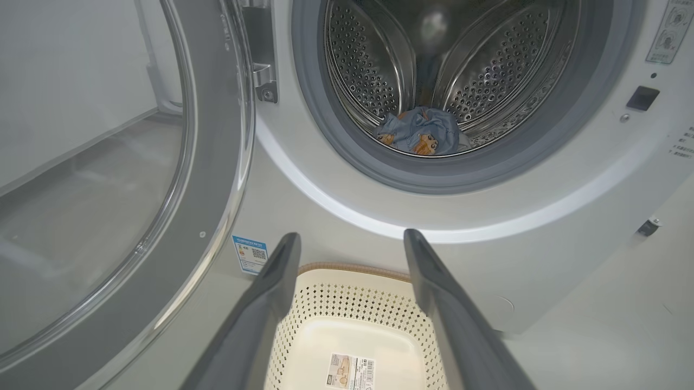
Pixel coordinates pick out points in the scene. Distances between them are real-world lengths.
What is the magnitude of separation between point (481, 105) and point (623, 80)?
14.51 inches

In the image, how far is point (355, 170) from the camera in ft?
1.20

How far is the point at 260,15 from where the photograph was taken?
0.869 feet

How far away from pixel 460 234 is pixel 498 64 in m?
0.40

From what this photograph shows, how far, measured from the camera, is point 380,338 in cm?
49.2

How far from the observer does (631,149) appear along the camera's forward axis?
0.27m

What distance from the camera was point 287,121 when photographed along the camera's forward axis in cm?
33.4

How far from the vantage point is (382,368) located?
0.46m

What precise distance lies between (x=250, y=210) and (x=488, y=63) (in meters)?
0.55

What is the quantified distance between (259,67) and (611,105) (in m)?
0.38

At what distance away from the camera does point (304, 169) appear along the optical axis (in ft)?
1.23

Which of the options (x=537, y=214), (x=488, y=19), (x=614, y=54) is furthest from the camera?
(x=488, y=19)

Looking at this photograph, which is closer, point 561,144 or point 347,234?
point 561,144

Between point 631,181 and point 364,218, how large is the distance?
322mm

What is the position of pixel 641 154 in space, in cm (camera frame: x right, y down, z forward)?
(31.1, -5.7, 26.6)

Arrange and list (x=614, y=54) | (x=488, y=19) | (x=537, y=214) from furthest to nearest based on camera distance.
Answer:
(x=488, y=19)
(x=537, y=214)
(x=614, y=54)

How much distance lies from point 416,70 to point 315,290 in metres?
0.51

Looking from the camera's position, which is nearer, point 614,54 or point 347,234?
point 614,54

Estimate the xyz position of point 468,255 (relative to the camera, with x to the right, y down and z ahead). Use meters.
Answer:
(0.186, 0.074, 0.410)

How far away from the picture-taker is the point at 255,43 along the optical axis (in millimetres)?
282

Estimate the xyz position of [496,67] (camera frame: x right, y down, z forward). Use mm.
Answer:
(308, -292, 539)

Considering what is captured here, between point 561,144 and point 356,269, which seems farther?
point 356,269

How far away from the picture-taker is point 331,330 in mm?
482
